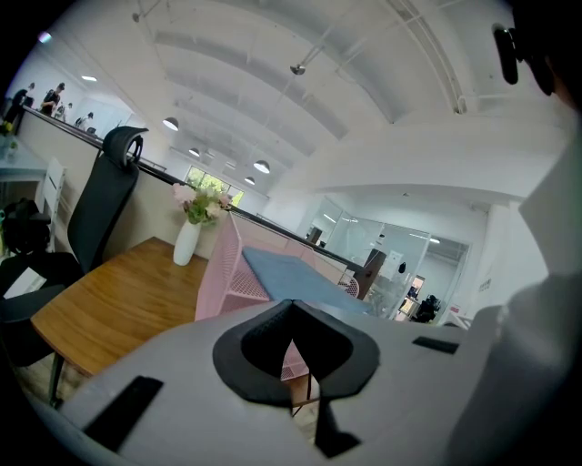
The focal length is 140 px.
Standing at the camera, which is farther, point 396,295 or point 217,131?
point 217,131

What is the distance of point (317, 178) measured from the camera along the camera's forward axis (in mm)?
3084

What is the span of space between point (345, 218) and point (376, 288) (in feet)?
7.50

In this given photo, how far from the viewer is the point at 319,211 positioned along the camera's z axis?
3.98 m

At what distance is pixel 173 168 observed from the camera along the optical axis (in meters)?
4.32

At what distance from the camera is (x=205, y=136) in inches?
163.46

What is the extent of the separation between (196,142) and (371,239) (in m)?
7.20

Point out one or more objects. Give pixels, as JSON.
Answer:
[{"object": "notebook", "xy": [291, 274]}]

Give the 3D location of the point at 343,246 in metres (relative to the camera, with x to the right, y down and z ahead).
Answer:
(1.600, 0.430, 4.097)

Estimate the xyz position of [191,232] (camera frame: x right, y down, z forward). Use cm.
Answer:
(-35.8, 0.0, 42.6)

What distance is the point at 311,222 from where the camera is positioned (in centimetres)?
367.8

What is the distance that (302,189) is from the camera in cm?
361.6

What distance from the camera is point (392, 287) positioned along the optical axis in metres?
2.53

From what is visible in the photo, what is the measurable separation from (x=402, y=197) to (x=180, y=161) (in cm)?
781.0

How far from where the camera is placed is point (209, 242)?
0.59 meters

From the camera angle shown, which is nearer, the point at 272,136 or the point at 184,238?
the point at 184,238

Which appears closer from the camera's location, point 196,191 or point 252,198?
point 196,191

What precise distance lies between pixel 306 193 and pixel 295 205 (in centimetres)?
56.8
